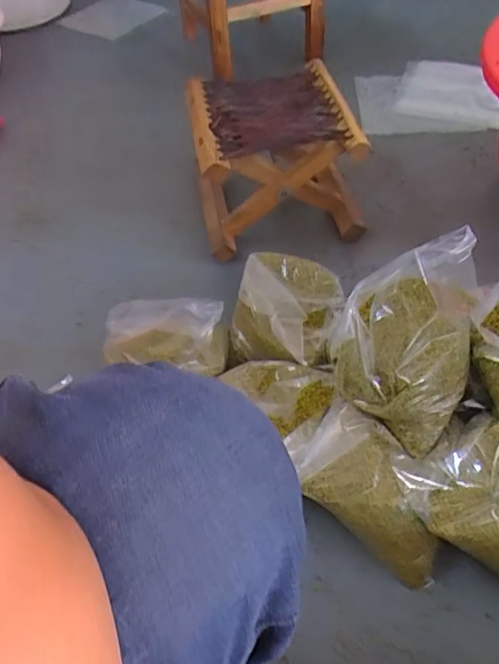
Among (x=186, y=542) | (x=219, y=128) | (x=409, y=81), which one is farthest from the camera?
(x=409, y=81)

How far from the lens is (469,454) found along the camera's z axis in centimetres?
54.2

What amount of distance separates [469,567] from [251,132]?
2.095 feet

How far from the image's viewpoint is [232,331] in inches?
28.85

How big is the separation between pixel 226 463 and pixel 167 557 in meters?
0.041

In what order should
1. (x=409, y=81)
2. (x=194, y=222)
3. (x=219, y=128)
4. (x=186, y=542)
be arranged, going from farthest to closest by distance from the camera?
1. (x=409, y=81)
2. (x=194, y=222)
3. (x=219, y=128)
4. (x=186, y=542)

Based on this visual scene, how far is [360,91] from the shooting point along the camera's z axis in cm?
118.4

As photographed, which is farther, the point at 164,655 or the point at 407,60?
the point at 407,60

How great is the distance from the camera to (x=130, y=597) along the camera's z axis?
0.200 m

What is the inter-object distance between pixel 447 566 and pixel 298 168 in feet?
1.902

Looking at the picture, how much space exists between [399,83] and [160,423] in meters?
1.252

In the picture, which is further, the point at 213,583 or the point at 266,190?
the point at 266,190

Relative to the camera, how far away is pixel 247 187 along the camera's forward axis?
2.984ft

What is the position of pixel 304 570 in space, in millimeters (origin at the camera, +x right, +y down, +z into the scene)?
(61, 265, 591)

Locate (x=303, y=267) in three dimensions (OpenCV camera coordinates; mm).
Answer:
(74, -89, 730)

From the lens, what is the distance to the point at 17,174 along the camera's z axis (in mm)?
981

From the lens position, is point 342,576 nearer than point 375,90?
Yes

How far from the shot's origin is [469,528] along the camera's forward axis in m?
0.510

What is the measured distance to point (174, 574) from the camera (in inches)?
7.83

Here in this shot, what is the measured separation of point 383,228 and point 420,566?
55.3 cm

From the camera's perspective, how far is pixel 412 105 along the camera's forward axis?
1125 mm

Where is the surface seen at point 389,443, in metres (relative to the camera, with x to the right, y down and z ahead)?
(0.152, 0.121, 0.578)

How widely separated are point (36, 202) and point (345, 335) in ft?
2.288
